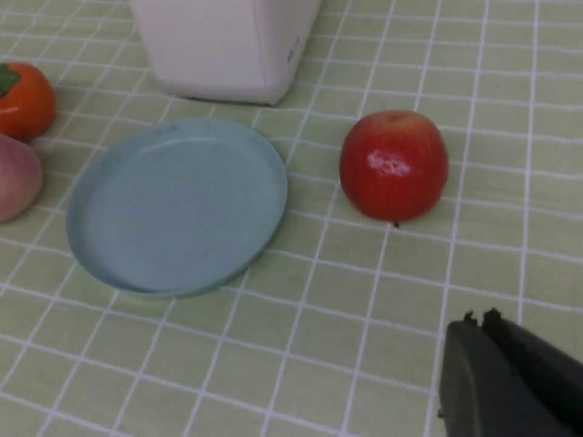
- Which should you avoid if you want the smaller object, the plate @ (175, 211) or the red apple @ (394, 161)?
= the plate
- Would you advise leaving a bigger empty area for the plate @ (175, 211) than for the red apple @ (394, 161) on a desk?
= yes
- Should the camera swing right or left to bring the red apple @ (394, 161) toward the centre of the view?
= right
- If this photo were printed on thin paper and viewed from the front, which side would the plate @ (175, 211) be on, right or left?
= left
